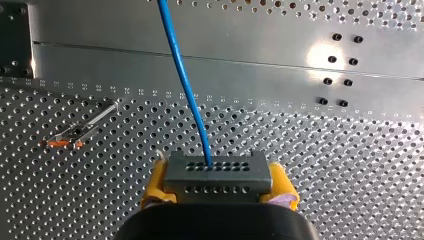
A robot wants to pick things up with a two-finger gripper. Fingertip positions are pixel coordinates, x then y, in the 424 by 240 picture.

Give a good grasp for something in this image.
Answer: [[77, 116], [82, 148]]

